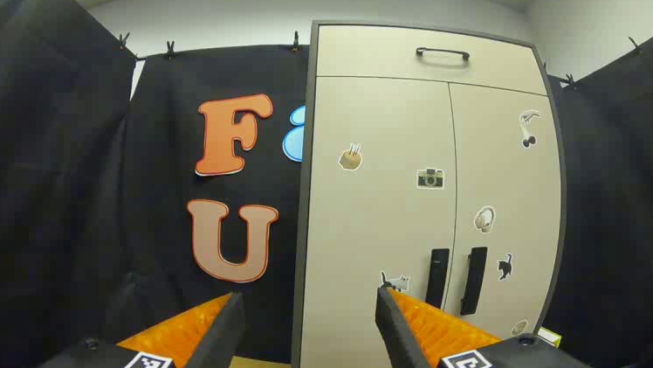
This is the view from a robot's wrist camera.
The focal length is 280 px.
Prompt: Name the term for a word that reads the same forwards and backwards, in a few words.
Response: A palindrome

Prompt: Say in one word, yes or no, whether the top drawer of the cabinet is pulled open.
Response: No

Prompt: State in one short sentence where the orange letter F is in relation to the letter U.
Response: The orange letter F is above the letter U.

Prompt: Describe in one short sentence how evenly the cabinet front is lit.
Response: The cabinet front is lit fairly evenly, without harsh shadows.

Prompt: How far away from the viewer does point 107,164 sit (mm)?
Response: 731 millimetres.

